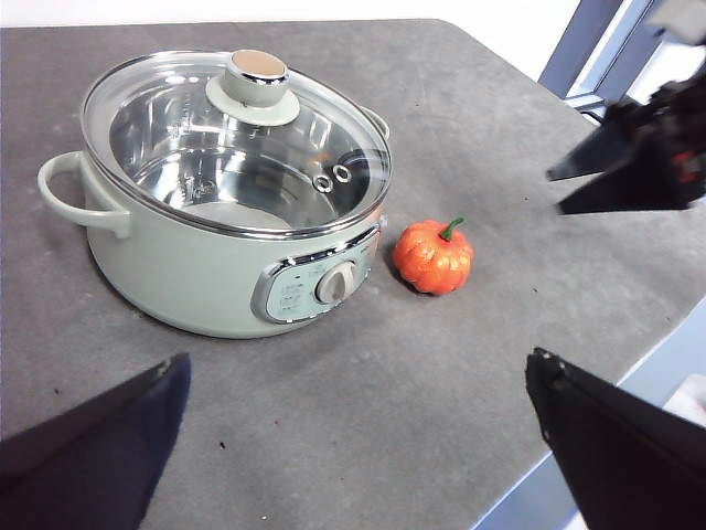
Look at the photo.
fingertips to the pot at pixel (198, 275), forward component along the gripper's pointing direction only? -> Around 215 millimeters forward.
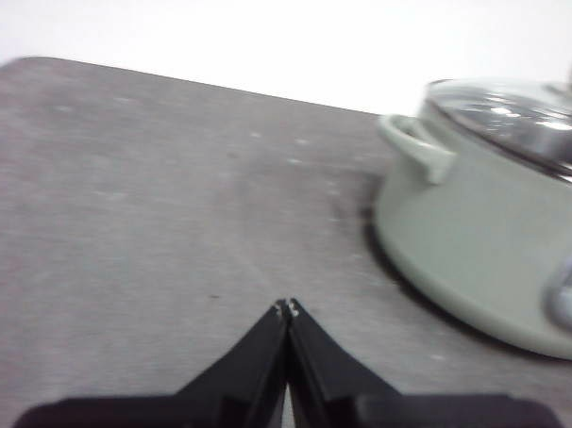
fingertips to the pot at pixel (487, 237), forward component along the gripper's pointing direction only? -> Around 147 millimeters forward.
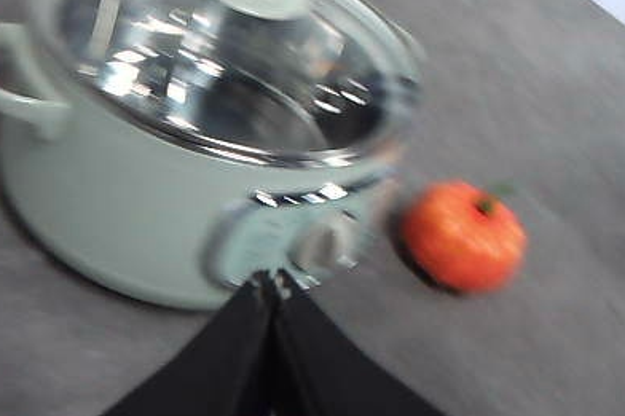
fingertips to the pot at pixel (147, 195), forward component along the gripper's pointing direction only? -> Around 213 millimeters forward.
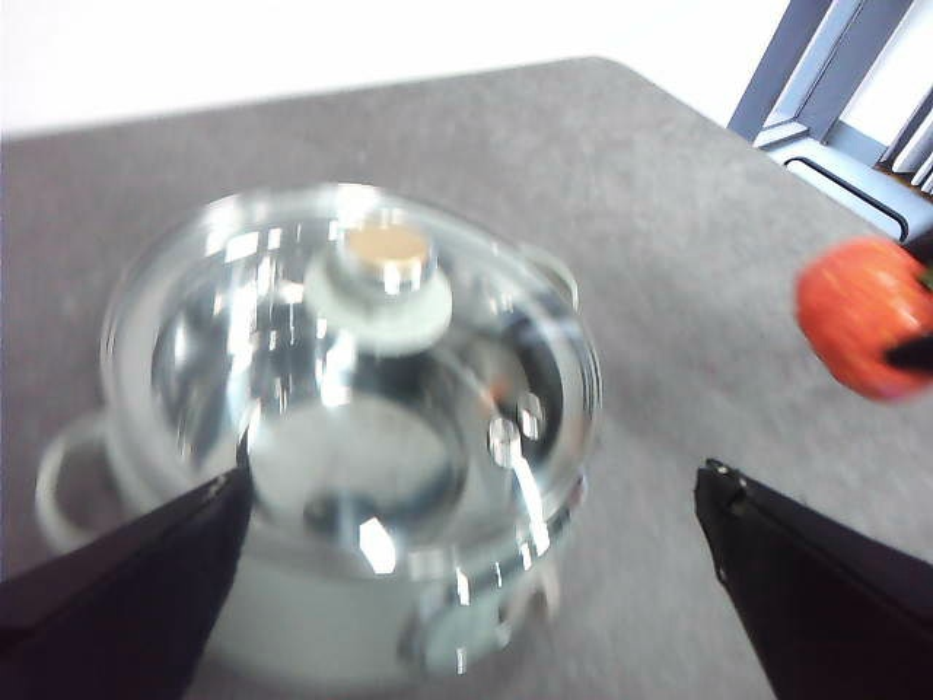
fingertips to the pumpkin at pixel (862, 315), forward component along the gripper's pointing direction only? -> Around 210 millimeters forward.
